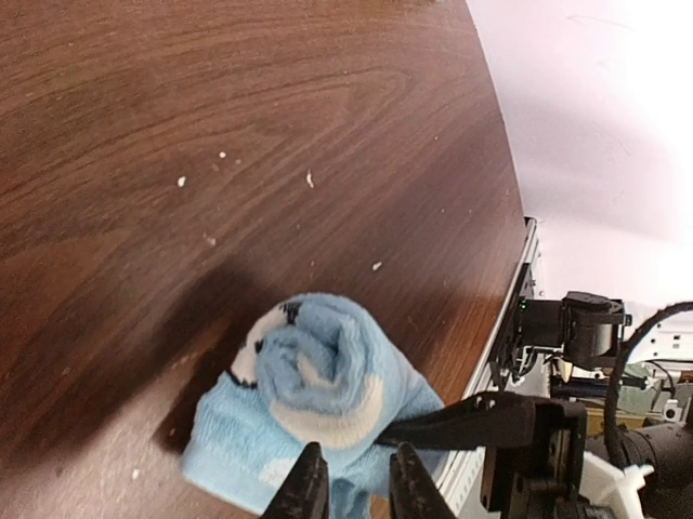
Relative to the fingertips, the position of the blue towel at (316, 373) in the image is higher.
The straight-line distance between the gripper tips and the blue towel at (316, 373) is 0.04m.
